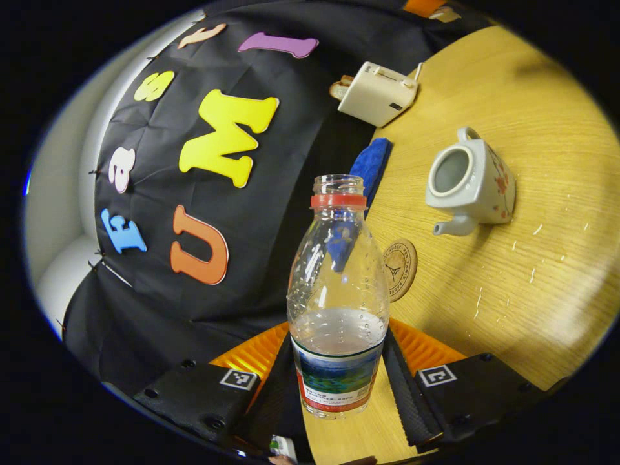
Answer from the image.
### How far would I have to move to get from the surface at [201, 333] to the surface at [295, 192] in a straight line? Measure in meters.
0.754 m

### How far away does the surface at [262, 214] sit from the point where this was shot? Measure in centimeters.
62.8 cm

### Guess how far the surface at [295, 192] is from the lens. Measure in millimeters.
603 mm

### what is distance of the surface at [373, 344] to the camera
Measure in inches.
3.5 in

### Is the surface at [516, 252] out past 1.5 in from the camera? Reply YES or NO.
YES

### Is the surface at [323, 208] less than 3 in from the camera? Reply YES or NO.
NO

